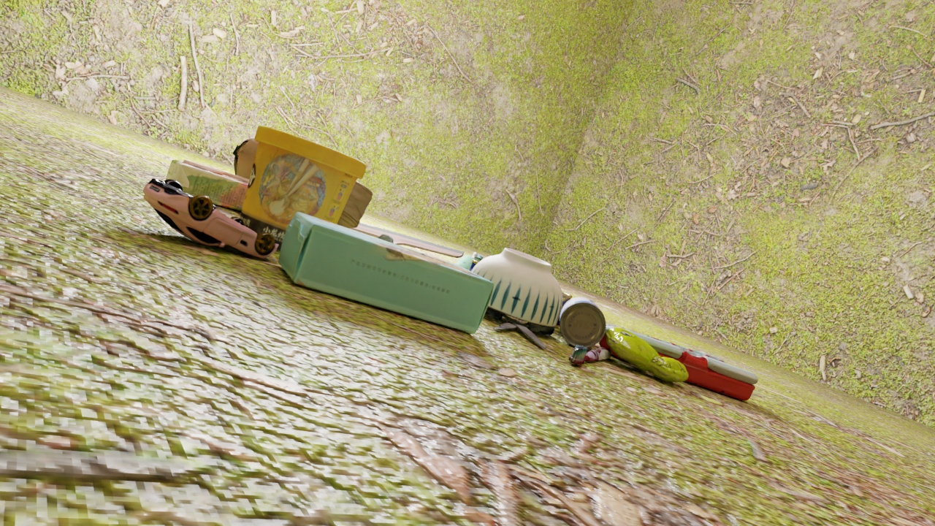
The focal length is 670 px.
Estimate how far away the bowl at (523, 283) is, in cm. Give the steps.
Edge pixels: (473, 267), (562, 307)
Real size ≈ 11.3 cm
Size in the image = √((562 − 473)² + (307 − 267)²) = 98 px
Depth = focal length × real size ÷ size in the image = 670 × 11.3 ÷ 98 = 77.3 cm
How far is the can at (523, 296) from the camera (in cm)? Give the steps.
Edge pixels: (472, 269), (562, 307)
Real size ≈ 13.5 cm
Size in the image = √((562 − 472)² + (307 − 269)²) = 98 px
Depth = focal length × real size ÷ size in the image = 670 × 13.5 ÷ 98 = 92.3 cm
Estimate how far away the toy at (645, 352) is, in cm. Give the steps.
Edge pixels: (605, 332), (685, 380)
Real size ≈ 10.7 cm
Size in the image = √((685 − 605)² + (380 − 332)²) = 93 px
Depth = focal length × real size ÷ size in the image = 670 × 10.7 ÷ 93 = 77.1 cm
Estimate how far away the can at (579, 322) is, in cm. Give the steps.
Edge pixels: (582, 296), (582, 345)
Real size ≈ 6.1 cm
Size in the image = 345 − 296 = 49 px
Depth = focal length × real size ÷ size in the image = 670 × 6.1 ÷ 49 = 83.4 cm
